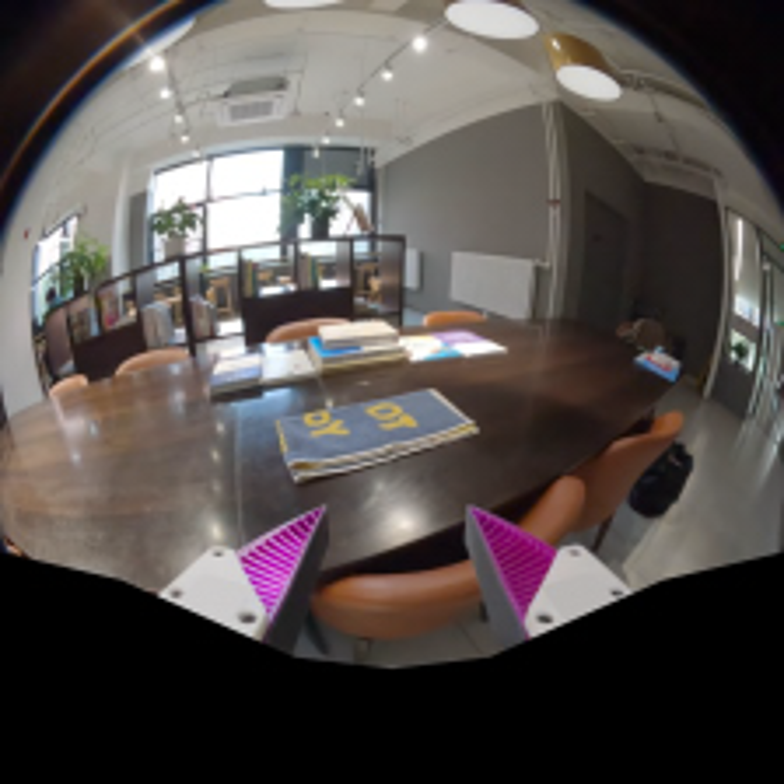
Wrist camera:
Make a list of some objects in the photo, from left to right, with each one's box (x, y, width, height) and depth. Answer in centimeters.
1. orange leather chair: [116, 346, 73, 32], 100.1 cm
2. green potted plant: [150, 200, 53, 59], 140.4 cm
3. stack of books: [210, 346, 108, 53], 85.3 cm
4. orange leather chair: [266, 318, 80, 25], 119.4 cm
5. stack of books: [276, 388, 204, 95], 56.2 cm
6. green potted plant: [280, 175, 74, 63], 165.4 cm
7. stack of books: [308, 322, 102, 52], 87.1 cm
8. orange leather chair: [312, 476, 272, 164], 29.8 cm
9. white radiator: [402, 248, 18, 42], 518.1 cm
10. orange leather chair: [424, 312, 62, 17], 143.6 cm
11. white radiator: [452, 252, 87, 66], 325.9 cm
12. orange leather chair: [574, 413, 108, 137], 57.6 cm

